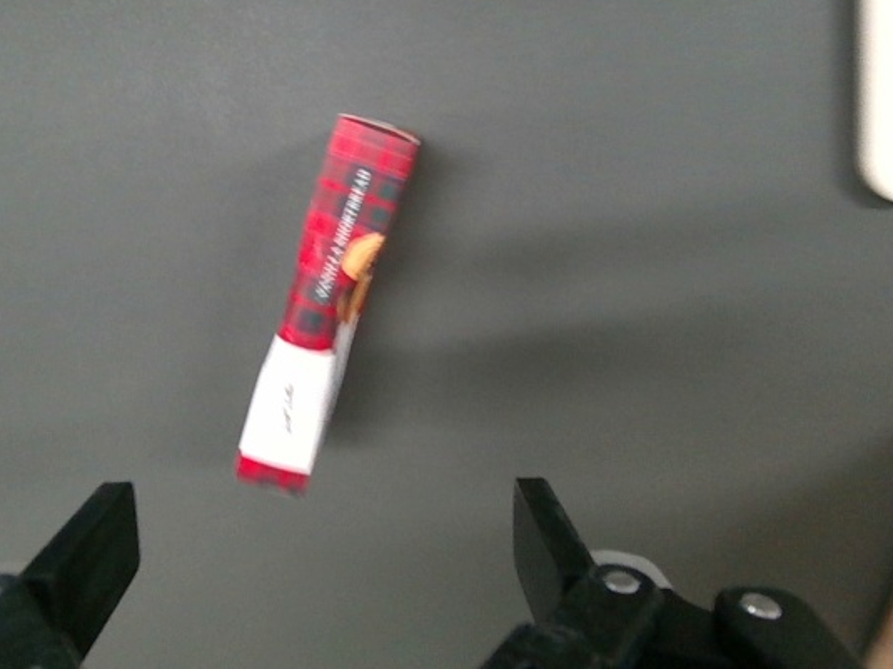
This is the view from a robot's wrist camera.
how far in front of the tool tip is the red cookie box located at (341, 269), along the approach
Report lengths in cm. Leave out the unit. 17.2
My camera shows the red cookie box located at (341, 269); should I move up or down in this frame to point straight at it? up
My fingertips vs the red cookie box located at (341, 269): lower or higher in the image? lower
